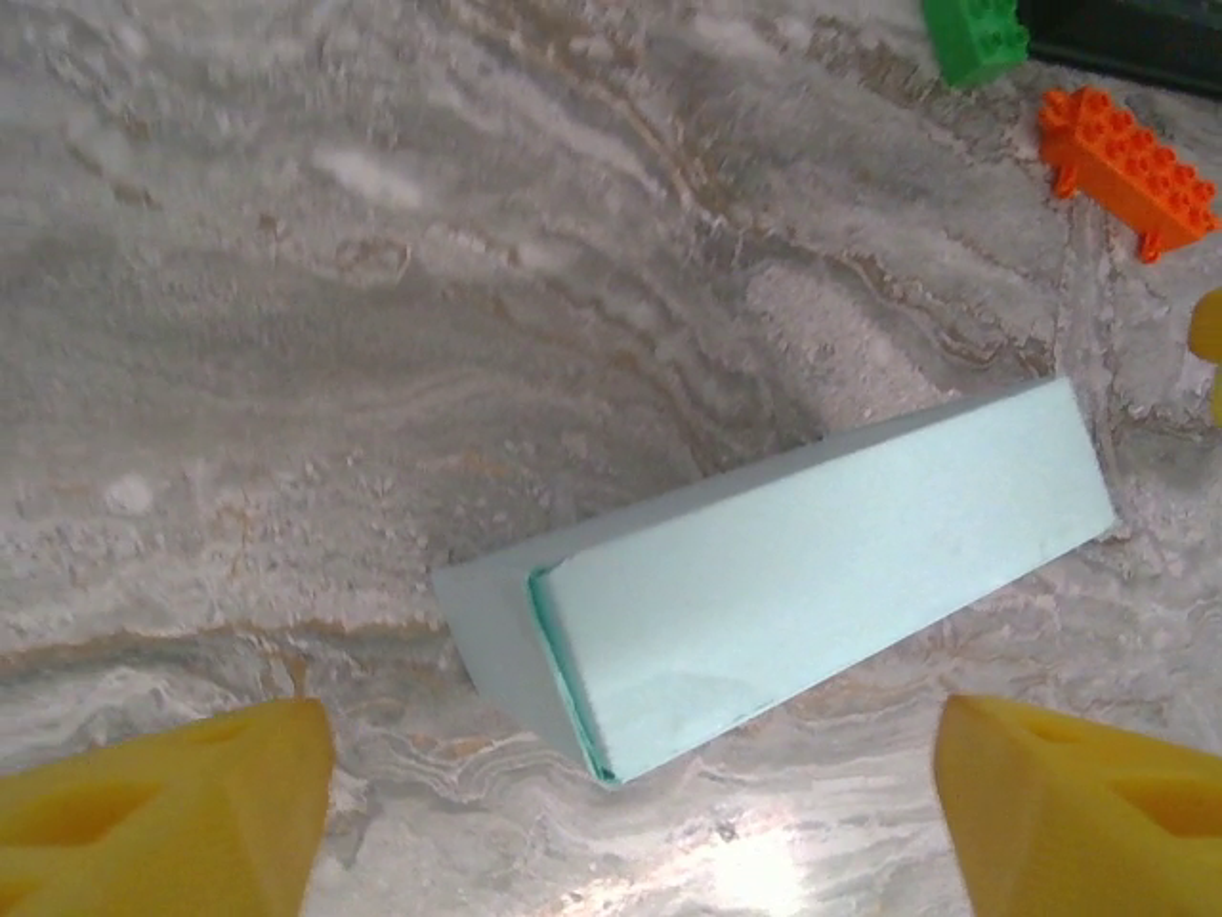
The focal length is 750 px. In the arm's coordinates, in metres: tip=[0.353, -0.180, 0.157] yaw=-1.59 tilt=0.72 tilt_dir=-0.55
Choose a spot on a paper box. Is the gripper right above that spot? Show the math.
Paper box: pixel (634, 631)
Where the gripper would land: (437, 650)
Gap right in the picture ≈ 0.018 m
Gap up in the picture ≈ 0.010 m
Picture right, in the arm's axes = (cos(yaw), sin(yaw)) = (cos(-1.59), sin(-1.59)) = (-0.019, -1.000)
Picture up, in the arm's axes = (-sin(yaw), cos(yaw)) = (1.000, -0.019)
Move = gap right · picture right + gap up · picture up = 0.018 · (-0.019, -1.000) + 0.010 · (1.000, -0.019) = (0.010, -0.018) m
Target = tip + move = (0.353, -0.180) + (0.010, -0.018) = (0.363, -0.198) m
Length of the move = √(0.010² + (-0.018)²) = 0.021 m
Lined up (within 0.02 m)? 0.021 ≥ 0.02, so no
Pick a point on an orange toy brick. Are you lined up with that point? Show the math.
Orange toy brick: pixel (1100, 153)
Where the gripper would land: (437, 650)
Gap right in the picture ≈ 0.290 m
Gap up in the picture ≈ 0.216 m
Picture right, in the arm's axes = (cos(yaw), sin(yaw)) = (cos(-1.59), sin(-1.59)) = (-0.019, -1.000)
Picture up, in the arm's axes = (-sin(yaw), cos(yaw)) = (1.000, -0.019)
Move = gap right · picture right + gap up · picture up = 0.290 · (-0.019, -1.000) + 0.216 · (1.000, -0.019) = (0.210, -0.294) m
Target = tip + move = (0.353, -0.180) + (0.210, -0.294) = (0.563, -0.474) m
Length of the move = √(0.210² + (-0.294)²) = 0.361 m
Lined up (within 0.02 m)? 0.361 ≥ 0.02, so no
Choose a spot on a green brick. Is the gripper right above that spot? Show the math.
Green brick: pixel (978, 37)
Where the gripper would land: (437, 650)
Gap right in the picture ≈ 0.215 m
Gap up in the picture ≈ 0.250 m
Picture right, in the arm's axes = (cos(yaw), sin(yaw)) = (cos(-1.59), sin(-1.59)) = (-0.019, -1.000)
Picture up, in the arm's axes = (-sin(yaw), cos(yaw)) = (1.000, -0.019)
Move = gap right · picture right + gap up · picture up = 0.215 · (-0.019, -1.000) + 0.250 · (1.000, -0.019) = (0.246, -0.220) m
Target = tip + move = (0.353, -0.180) + (0.246, -0.220) = (0.599, -0.400) m
Length of the move = √(0.246² + (-0.220)²) = 0.330 m
Lined up (within 0.02 m)? 0.330 ≥ 0.02, so no
